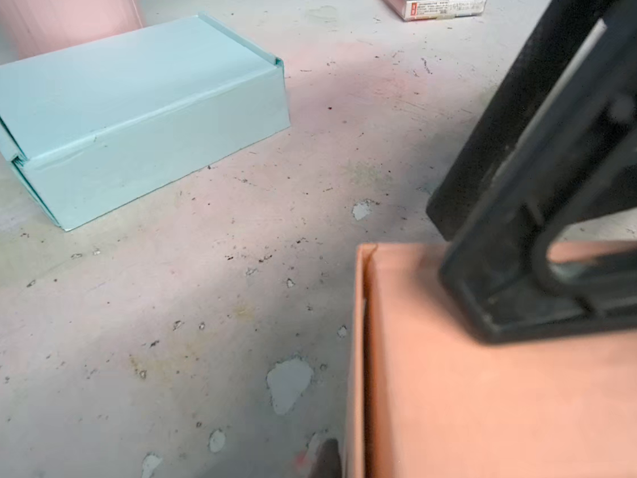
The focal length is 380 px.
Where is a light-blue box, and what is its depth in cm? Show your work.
Position in the image: (109, 114)
Edge pixels: (5, 157), (249, 42)
Size in pixels = √((249 − 5)² + (157 − 42)²) = 270 px
True size ≈ 15.3 cm
Depth = focal length × true size / size in pixels = 380 × 15.3 / 270 = 21.5 cm
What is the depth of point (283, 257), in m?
0.202
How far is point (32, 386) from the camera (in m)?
0.155
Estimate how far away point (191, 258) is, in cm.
19.9
